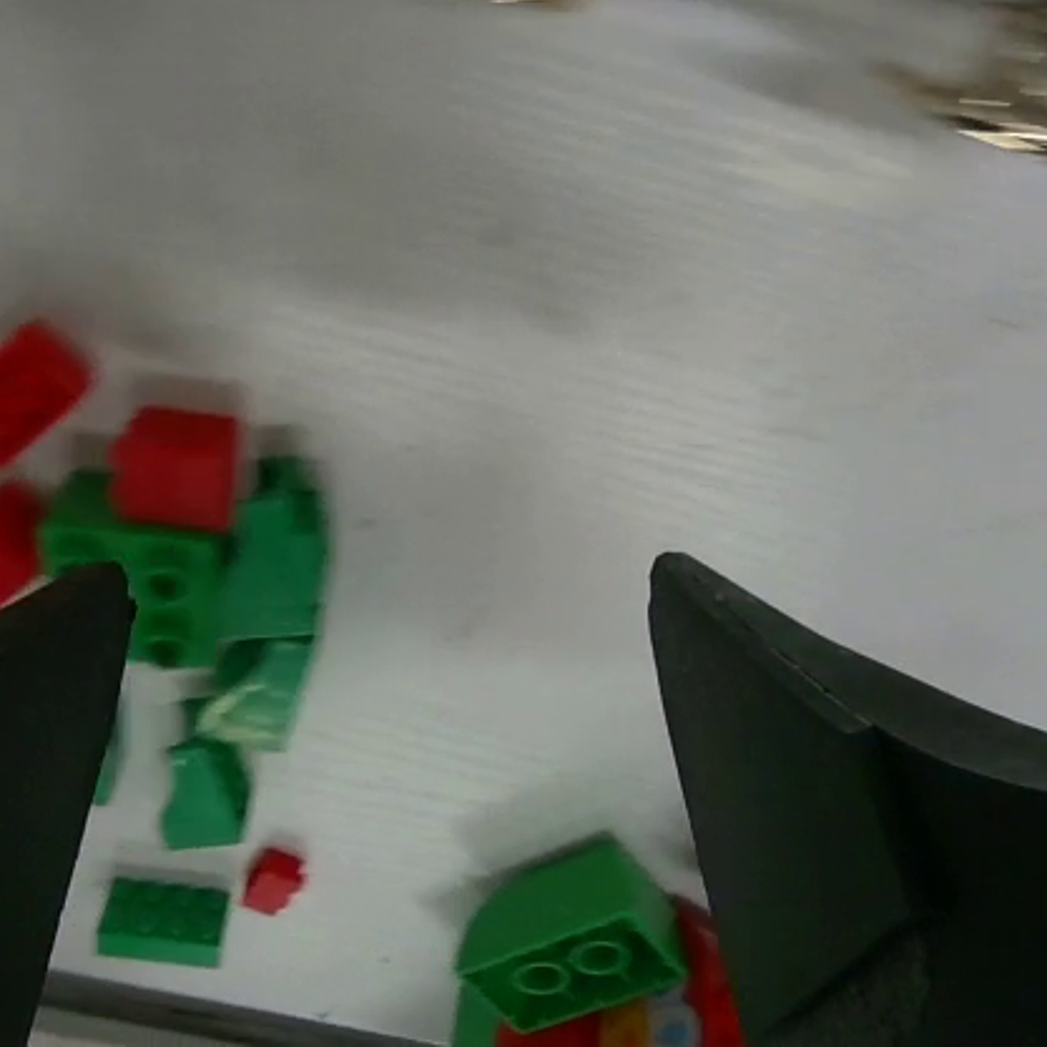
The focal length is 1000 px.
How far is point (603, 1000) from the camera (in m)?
0.242
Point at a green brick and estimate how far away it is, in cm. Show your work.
Position in the image: (576, 935)
Edges: (457, 969), (670, 902)
Span in the image = √((670 − 457)² + (969 − 902)²) = 223 px
Physical span ≈ 5.4 cm
Depth = focal length × physical span / span in the image = 1000 × 5.4 / 223 = 24.2 cm
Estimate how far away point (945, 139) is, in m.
0.159
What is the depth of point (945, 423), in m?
0.186
